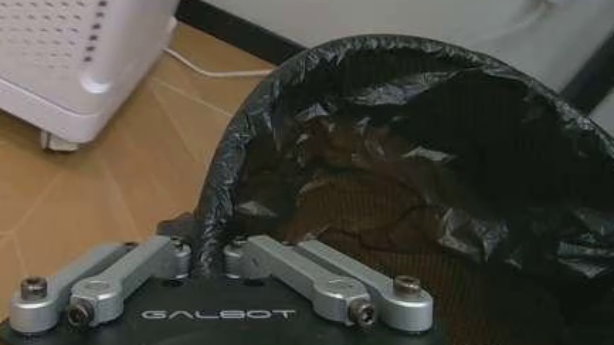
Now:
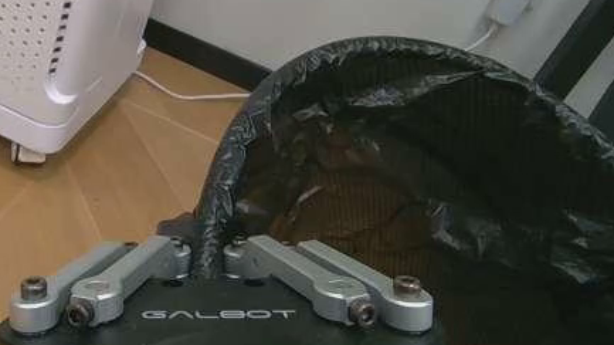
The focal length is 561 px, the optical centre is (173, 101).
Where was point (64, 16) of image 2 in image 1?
[102, 3]
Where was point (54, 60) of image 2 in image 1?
[89, 48]
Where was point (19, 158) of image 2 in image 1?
[50, 146]
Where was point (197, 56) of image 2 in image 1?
[226, 30]
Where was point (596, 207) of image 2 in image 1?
moved
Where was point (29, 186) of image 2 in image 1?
[61, 176]
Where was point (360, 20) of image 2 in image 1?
out of view
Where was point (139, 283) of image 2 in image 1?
on the gripper
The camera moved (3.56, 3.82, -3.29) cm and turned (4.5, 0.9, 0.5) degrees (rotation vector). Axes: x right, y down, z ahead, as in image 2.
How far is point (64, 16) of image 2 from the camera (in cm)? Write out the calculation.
Match in image 1: (102, 3)
Lens distortion: small
Without the rotation = (102, 3) rotated by (-4.5, -0.9, -0.5) degrees = (93, 48)
Parallax in y = 48 - 16 = 32 px
Pixels from centre = 48 - 101 = -53 px
Depth = (focal length * move down - pixels from centre * move ahead) / parallax = (561 * 3.82 - (-53) * (-3.29)) / 32 = (2143.02 - 174.37) / 32 = 1968.65 / 32 = 61.5 cm
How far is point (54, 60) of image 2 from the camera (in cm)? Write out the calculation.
Match in image 1: (89, 48)
Lens distortion: small
Without the rotation = (89, 48) rotated by (-4.5, -0.9, -0.5) degrees = (80, 93)
Parallax in y = 93 - 60 = 33 px
Pixels from centre = 93 - 101 = -8 px
Depth = (focal length * move down - pixels from centre * move ahead) / parallax = (561 * 3.82 - (-8) * (-3.29)) / 33 = (2143.02 - 26.32) / 33 = 2116.7 / 33 = 64.1 cm
